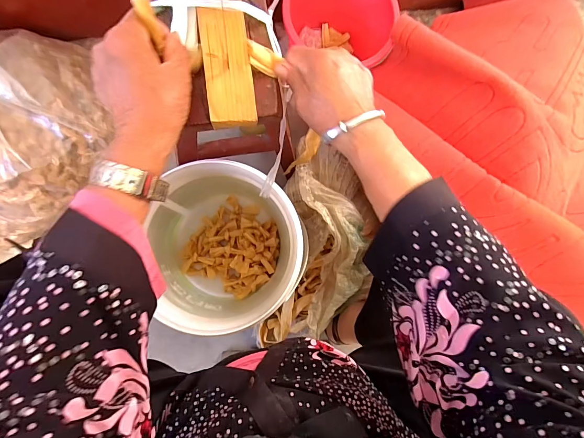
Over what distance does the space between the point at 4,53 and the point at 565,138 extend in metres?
0.959

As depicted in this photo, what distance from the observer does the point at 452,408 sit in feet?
0.766

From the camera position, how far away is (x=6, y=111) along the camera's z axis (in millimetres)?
565

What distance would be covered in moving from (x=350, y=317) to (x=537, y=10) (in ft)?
2.402

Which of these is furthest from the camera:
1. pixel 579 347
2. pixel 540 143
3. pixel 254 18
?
pixel 540 143

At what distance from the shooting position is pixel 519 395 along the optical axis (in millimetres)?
194

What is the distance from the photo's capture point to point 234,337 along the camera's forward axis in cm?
72.0

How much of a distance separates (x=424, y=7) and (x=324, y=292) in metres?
0.767

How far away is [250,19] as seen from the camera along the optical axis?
0.325 metres

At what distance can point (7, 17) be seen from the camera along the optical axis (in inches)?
23.69

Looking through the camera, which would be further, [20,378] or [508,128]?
[508,128]

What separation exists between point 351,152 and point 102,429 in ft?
0.905

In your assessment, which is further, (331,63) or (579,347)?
(331,63)

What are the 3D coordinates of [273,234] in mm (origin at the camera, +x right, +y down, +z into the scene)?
(-41, 35, 697)

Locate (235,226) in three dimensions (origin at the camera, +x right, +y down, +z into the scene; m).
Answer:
(-0.127, 0.017, 0.703)

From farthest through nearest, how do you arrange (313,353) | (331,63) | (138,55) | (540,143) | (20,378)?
(540,143) → (313,353) → (331,63) → (138,55) → (20,378)

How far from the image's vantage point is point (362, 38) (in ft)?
2.520

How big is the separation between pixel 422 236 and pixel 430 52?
1.396 ft

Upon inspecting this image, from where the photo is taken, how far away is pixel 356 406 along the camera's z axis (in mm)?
299

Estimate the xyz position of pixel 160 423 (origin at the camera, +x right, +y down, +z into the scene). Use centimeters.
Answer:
(-13.9, 21.6, 33.2)

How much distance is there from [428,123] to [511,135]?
128 millimetres

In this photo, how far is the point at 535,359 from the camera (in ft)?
0.682

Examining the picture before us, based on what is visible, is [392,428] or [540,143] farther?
[540,143]
